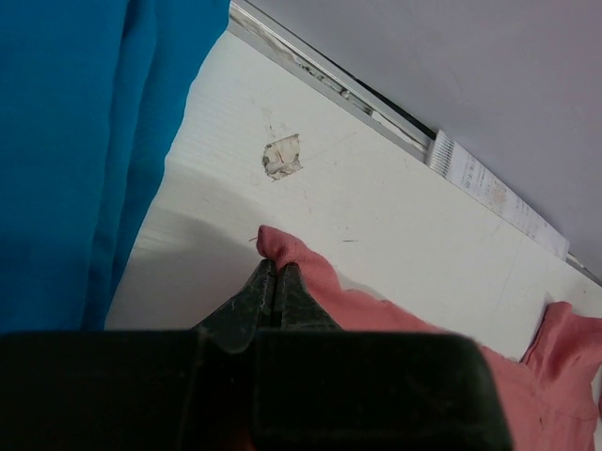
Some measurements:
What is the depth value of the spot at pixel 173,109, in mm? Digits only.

158

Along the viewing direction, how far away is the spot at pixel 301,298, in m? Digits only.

0.102

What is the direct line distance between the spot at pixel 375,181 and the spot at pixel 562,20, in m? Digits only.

0.131

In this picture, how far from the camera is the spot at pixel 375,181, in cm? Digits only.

25.6

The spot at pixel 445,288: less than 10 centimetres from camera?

no

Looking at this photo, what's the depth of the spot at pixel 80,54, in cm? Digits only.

12.0

